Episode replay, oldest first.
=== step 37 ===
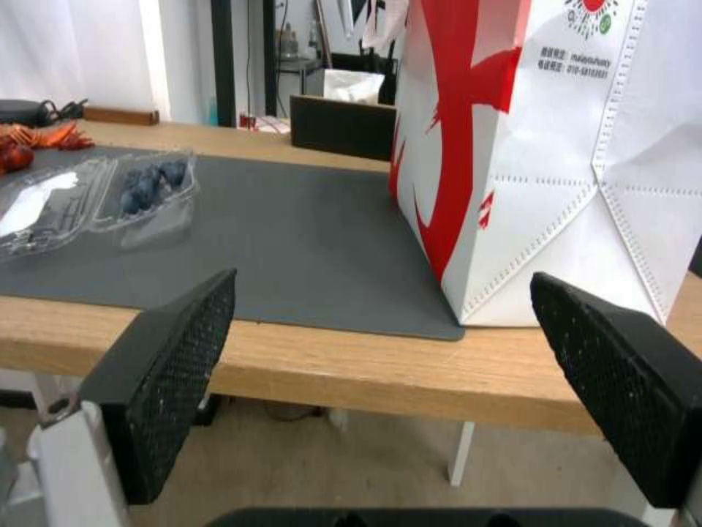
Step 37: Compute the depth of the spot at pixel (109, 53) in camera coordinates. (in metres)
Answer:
~0.784 metres.
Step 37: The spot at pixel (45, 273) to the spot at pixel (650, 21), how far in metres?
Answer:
~0.495 metres.
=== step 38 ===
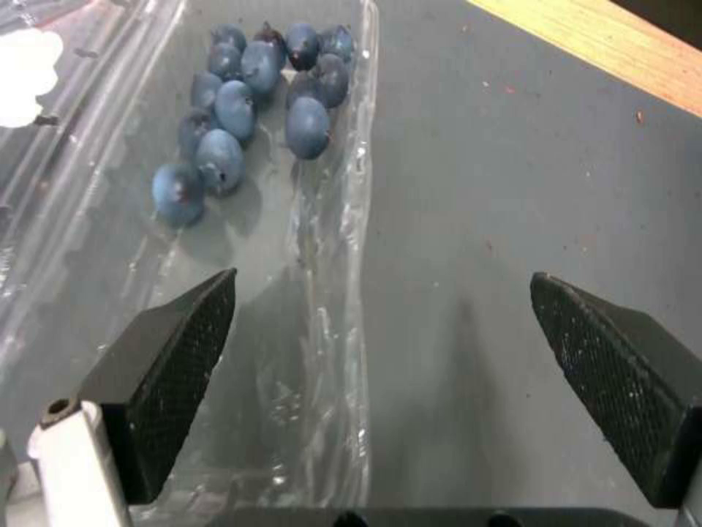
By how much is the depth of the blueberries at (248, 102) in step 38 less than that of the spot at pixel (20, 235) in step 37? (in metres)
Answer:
0.144 metres.
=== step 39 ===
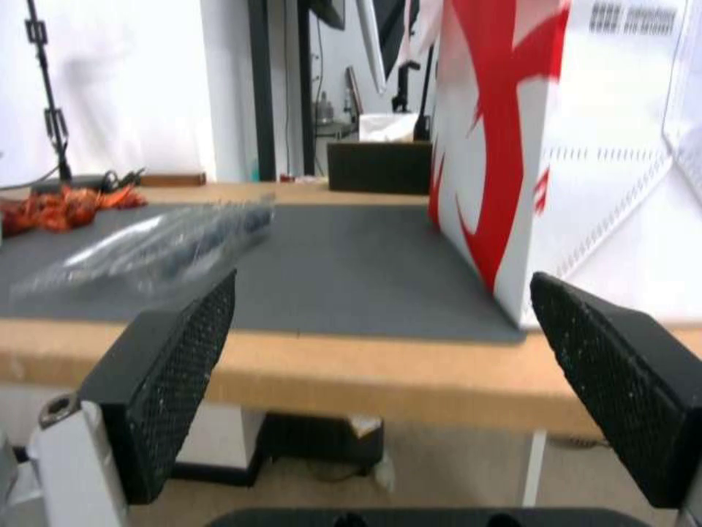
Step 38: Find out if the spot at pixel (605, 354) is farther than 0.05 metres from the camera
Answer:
Yes.
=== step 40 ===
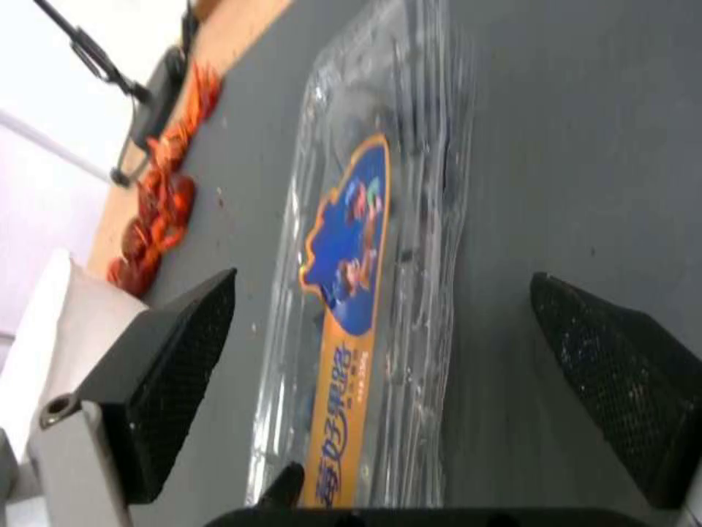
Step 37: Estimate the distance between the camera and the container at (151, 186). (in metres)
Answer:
~0.427 metres.
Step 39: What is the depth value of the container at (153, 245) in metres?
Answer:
~0.362 metres.
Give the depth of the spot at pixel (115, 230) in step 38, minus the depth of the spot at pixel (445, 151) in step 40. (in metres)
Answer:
-0.036 metres.
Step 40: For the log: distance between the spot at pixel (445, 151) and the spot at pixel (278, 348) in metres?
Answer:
~0.136 metres.
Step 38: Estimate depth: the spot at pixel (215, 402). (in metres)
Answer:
~0.122 metres.
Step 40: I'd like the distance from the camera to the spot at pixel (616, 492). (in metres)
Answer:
~0.108 metres.
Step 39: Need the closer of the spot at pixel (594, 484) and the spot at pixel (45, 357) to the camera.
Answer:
The spot at pixel (45, 357).
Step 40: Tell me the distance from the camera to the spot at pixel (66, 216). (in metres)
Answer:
~1.003 metres.
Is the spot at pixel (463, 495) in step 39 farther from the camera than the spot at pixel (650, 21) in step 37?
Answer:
Yes.
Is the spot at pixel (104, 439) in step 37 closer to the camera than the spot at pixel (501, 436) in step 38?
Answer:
Yes.
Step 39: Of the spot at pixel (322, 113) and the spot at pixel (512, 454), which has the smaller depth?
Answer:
The spot at pixel (512, 454).
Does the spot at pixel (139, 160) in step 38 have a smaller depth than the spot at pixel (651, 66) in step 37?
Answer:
Yes.
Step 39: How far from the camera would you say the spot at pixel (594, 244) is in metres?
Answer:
~0.250 metres.
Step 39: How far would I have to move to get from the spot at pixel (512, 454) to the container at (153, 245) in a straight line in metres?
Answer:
~1.270 metres.
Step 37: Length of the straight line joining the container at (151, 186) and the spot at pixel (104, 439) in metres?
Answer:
~0.425 metres.
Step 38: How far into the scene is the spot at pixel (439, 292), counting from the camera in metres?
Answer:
~0.155 metres.
